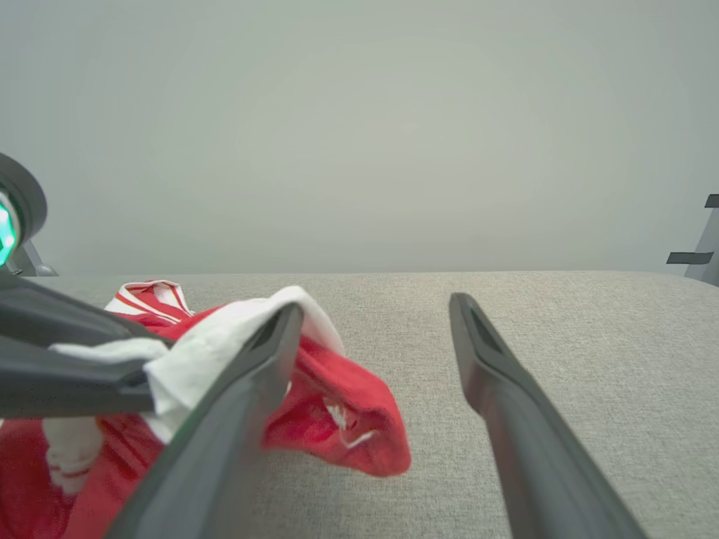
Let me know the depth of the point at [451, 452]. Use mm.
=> 203 millimetres
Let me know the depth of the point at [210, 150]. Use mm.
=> 559 millimetres
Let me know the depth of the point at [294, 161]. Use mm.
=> 549 millimetres
